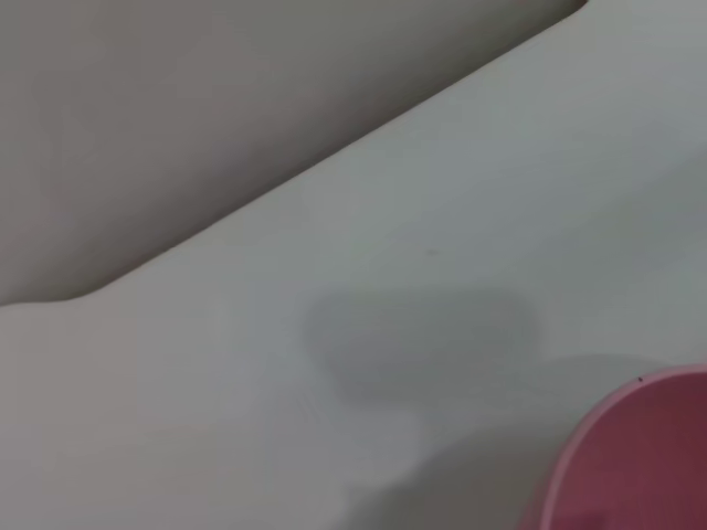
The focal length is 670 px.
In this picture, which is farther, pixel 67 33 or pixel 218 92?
pixel 218 92

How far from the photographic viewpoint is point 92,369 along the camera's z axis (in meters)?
0.335

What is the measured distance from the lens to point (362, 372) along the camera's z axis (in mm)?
313

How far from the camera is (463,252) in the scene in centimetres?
33.4

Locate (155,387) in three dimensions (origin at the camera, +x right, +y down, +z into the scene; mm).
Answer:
(-92, 57, 326)

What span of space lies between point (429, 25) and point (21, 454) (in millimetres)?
301

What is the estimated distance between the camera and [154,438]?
12.35 inches

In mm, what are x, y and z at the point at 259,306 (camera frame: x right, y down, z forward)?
(-44, 19, 338)

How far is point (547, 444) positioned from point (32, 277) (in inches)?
10.58

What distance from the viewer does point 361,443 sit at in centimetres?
29.8

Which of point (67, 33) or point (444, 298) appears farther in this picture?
point (444, 298)

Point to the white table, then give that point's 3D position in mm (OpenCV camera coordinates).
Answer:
[365, 277], at (10, 5, 336)

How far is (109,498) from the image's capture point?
304 mm

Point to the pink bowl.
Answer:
(646,458)

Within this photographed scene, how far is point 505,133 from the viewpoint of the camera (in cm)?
36.4

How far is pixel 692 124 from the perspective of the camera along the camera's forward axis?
1.143 feet

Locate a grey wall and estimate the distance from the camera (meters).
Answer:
(200, 99), 0.323 meters

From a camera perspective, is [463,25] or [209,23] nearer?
[209,23]

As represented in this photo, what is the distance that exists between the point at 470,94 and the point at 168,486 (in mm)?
257

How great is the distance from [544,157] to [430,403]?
0.475ft
